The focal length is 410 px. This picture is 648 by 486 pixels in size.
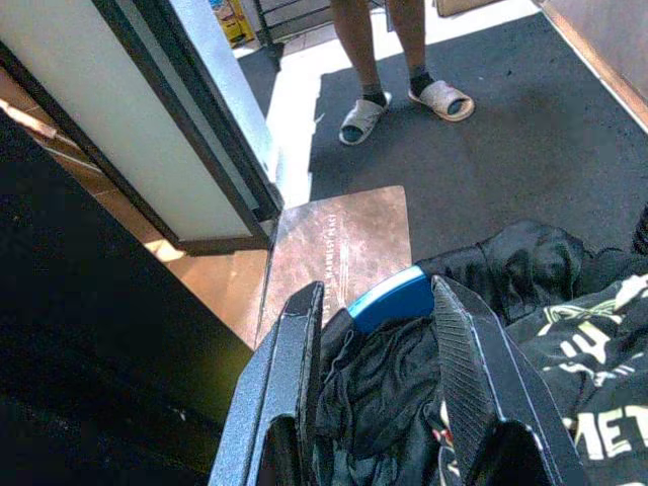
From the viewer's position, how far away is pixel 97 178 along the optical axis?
1059 mm

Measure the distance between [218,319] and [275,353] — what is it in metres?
0.332

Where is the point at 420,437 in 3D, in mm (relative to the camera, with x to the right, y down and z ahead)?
(63, 130, 286)

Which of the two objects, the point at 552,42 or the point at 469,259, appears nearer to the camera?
the point at 469,259

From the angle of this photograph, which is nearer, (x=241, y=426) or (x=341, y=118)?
(x=241, y=426)

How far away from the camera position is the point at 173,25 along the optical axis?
0.843m

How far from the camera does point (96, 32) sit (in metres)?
0.738

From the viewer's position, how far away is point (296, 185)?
123.0 cm

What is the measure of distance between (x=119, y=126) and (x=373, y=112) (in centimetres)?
71.9

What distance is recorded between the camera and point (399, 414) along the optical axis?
1.011 feet

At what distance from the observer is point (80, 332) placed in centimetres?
24.8

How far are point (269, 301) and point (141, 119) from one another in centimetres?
48.7

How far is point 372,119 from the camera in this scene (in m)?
1.271

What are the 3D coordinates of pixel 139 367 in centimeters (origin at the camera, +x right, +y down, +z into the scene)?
(-13.2, 8.3, 29.0)

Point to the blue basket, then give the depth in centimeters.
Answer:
(393, 296), 35.1 centimeters

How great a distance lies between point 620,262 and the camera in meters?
0.289

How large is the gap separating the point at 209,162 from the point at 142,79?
8.00 inches
